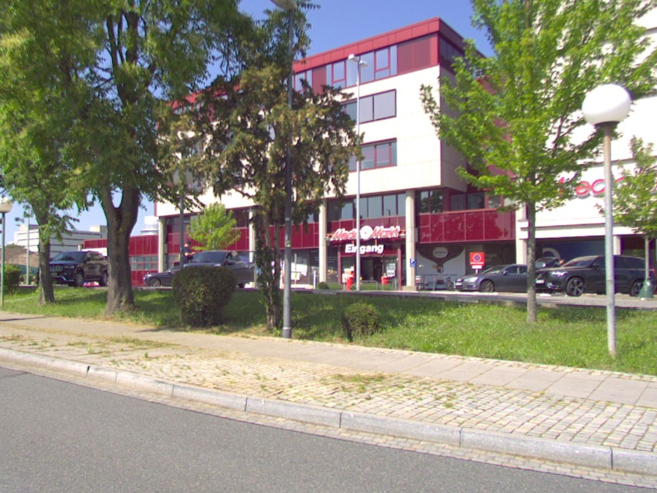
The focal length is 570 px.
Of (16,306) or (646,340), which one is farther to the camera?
(16,306)

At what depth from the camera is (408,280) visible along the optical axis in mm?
42420

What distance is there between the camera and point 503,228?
40.0 m

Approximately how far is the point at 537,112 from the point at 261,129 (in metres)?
4.59

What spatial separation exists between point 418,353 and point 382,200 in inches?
1442

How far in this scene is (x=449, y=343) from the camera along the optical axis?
915 cm

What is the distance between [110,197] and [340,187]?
6.17m

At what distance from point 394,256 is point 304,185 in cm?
3457

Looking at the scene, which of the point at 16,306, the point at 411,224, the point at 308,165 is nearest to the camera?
the point at 308,165

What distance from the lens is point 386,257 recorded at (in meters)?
44.8

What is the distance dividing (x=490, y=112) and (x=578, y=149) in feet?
8.78

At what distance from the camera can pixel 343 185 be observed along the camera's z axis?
1102cm

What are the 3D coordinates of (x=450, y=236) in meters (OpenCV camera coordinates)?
(8.38, -0.65, 41.88)

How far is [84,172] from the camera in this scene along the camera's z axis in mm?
11845

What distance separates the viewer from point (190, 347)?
9069mm

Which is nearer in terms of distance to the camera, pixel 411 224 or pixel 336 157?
pixel 336 157

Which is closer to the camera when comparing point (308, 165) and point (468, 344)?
point (468, 344)

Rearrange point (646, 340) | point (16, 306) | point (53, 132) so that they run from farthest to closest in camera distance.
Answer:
point (16, 306) → point (53, 132) → point (646, 340)

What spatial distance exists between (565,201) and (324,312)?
5.00 m

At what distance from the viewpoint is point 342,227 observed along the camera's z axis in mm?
46605

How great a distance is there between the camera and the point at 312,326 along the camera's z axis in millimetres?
11151

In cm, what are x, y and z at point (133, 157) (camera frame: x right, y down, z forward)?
(-406, -183, 1151)

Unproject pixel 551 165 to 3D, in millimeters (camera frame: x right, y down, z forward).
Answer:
(3778, -1351, 10592)
